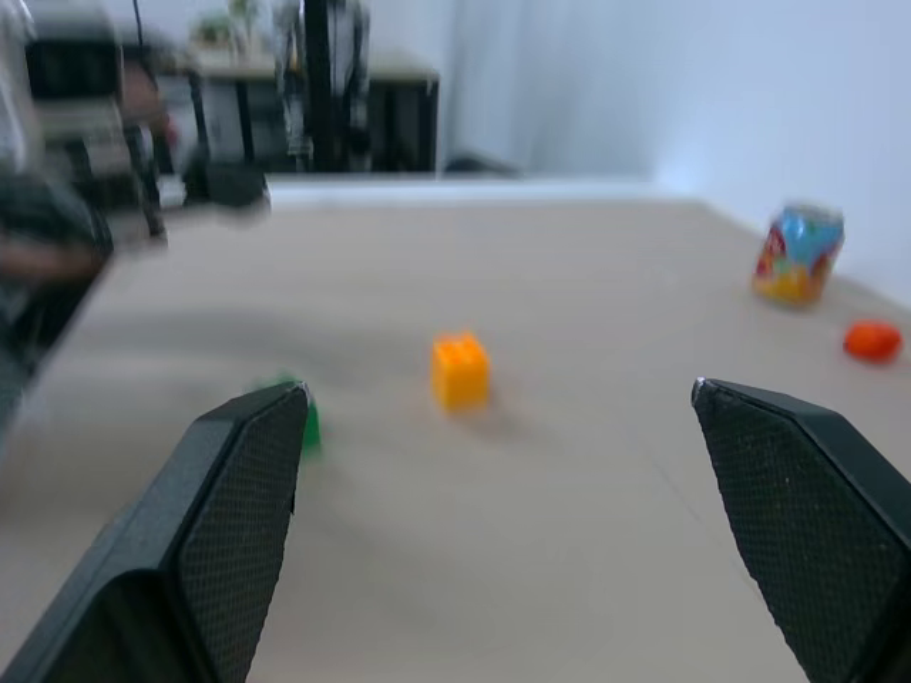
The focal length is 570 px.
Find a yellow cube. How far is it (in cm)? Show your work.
Position in the image: (461, 372)
Opposite edges: (461, 333), (461, 413)
Apparent size = 413 − 333 = 80 px
True size ≈ 5.1 cm
Distance = focal length × true size ÷ apparent size = 570 × 5.1 ÷ 80 = 36.3 cm
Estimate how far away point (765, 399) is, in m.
0.083
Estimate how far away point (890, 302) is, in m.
0.547
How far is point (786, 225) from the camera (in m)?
0.510
